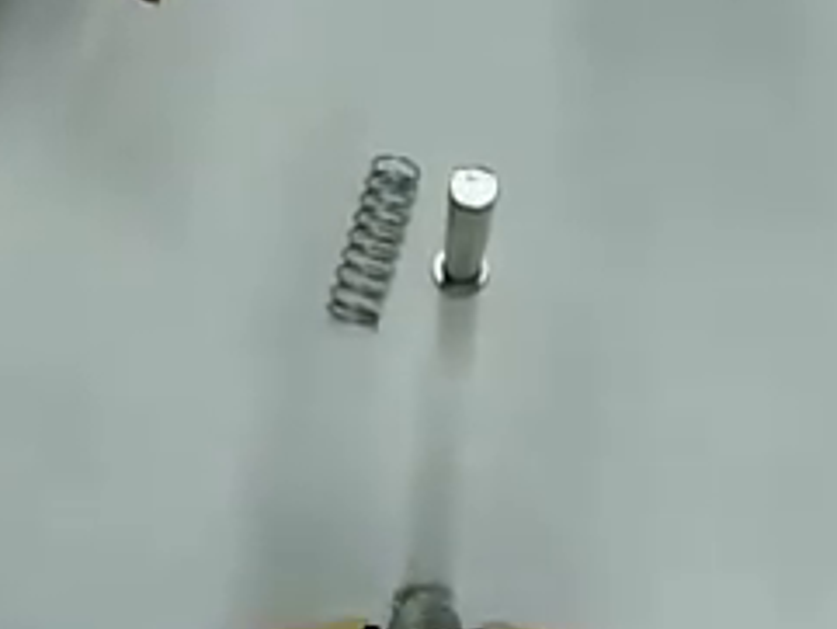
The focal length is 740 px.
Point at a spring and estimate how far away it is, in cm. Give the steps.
Location: (390, 189)
Edge pixels: (348, 321), (400, 158)
Size in pixels = √((400 - 348)² + (321 - 158)²) = 171 px
Actual size ≈ 5.4 cm
Distance = focal length · actual size / size in pixels = 740 · 5.4 / 171 = 23.4 cm
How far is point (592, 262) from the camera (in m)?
0.225
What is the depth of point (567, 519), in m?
0.201
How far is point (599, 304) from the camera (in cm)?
22.1
